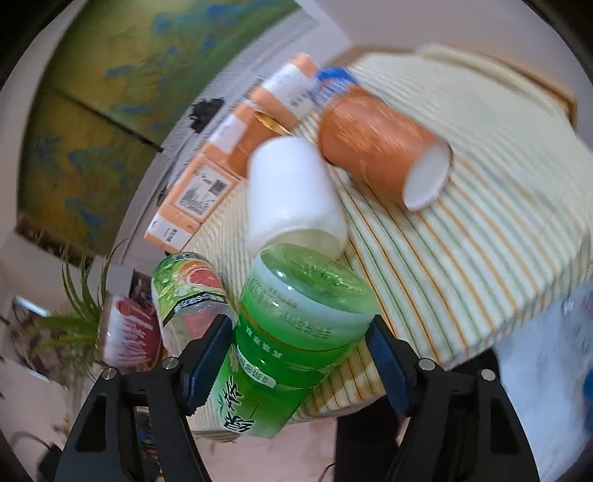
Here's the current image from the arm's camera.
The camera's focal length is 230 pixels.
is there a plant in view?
yes, at the left
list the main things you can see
green bottle, cans, white container, brown paper cup, orange boxes, striped cloth, plant, gripper
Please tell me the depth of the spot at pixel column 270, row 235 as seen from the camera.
around 0.138 m
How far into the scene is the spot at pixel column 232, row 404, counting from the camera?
around 0.108 m
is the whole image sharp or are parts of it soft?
a bit soft overall, background blurry
